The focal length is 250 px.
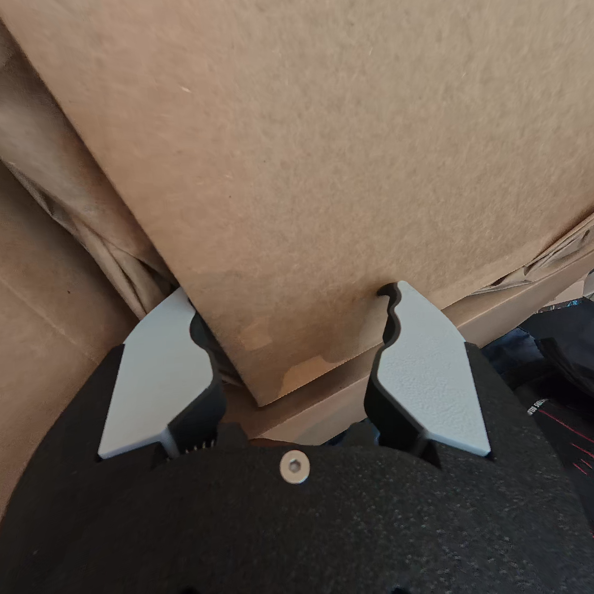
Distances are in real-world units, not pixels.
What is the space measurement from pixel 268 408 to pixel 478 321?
0.170m

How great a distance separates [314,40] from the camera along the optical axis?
0.067 metres

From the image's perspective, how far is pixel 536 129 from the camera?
11.7cm

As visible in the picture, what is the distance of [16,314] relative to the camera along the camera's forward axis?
0.067 meters

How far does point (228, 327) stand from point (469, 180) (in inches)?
5.12

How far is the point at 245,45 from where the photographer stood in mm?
62

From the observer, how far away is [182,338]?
0.087 metres

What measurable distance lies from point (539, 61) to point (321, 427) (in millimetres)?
224

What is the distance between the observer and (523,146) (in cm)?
12.0

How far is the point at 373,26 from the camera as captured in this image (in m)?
0.071

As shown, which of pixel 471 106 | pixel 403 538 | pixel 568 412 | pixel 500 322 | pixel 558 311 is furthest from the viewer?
pixel 558 311

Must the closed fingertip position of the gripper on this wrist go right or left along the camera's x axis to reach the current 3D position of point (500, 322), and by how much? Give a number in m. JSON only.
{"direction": "right", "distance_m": 0.180}

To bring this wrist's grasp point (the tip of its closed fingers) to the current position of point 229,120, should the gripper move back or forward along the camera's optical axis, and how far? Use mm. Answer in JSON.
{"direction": "back", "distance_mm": 75}

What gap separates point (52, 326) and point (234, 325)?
0.186 feet

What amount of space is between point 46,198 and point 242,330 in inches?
3.00

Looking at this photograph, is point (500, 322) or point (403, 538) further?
point (500, 322)

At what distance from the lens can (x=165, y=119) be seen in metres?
0.064

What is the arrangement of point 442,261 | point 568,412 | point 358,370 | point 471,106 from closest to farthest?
point 471,106 → point 442,261 → point 358,370 → point 568,412

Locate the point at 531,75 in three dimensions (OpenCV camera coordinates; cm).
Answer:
(9.4, -8.9, 10.0)

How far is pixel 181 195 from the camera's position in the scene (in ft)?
0.244

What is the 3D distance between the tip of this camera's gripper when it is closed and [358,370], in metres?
0.077

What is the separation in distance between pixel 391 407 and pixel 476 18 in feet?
0.411

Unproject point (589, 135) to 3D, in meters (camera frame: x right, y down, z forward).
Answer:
(0.156, -0.086, 0.133)

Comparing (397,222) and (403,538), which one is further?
(397,222)

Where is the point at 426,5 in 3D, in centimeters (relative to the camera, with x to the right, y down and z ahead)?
(3.8, -8.6, 7.4)

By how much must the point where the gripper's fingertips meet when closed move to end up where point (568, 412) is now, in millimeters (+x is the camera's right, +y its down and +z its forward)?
(297, 136, 129)
